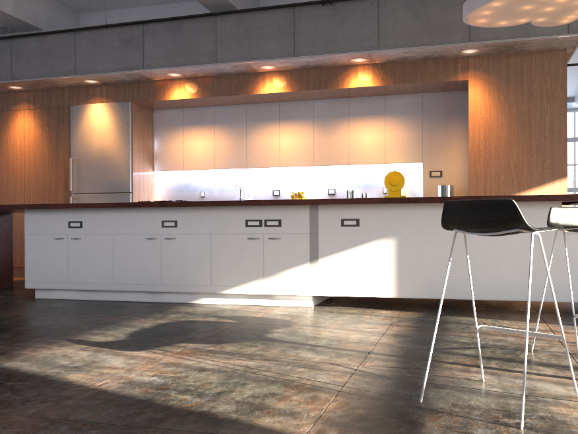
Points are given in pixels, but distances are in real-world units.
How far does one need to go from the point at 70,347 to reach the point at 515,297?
3.35 meters

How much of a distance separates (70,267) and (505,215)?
482cm

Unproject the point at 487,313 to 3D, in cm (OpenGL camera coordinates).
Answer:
(164, -79, -472)

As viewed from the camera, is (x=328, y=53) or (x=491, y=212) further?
(x=328, y=53)

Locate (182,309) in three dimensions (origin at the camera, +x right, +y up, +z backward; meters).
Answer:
(-0.93, -0.81, -5.17)

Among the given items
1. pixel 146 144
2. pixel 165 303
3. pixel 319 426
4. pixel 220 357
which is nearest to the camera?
pixel 319 426

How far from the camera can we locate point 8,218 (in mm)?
7315

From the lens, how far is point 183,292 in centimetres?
562

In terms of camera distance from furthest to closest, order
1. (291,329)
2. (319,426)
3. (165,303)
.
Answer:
1. (165,303)
2. (291,329)
3. (319,426)

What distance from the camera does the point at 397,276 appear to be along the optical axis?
16.3ft

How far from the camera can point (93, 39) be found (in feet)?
25.5

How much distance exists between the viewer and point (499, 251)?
15.5 feet

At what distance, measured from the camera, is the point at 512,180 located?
666cm

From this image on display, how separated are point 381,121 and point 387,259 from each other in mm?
3165

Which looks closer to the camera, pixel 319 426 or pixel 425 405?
pixel 319 426

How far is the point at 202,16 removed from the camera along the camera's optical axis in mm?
7212

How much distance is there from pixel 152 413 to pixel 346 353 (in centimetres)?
134

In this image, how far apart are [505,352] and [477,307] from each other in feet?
6.09

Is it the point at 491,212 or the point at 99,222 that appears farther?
the point at 99,222

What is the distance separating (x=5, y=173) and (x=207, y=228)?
188 inches

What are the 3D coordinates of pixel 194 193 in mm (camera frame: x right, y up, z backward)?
(-1388, 350, -8719)

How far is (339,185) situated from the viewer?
26.5ft

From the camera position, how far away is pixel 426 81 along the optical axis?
22.9ft
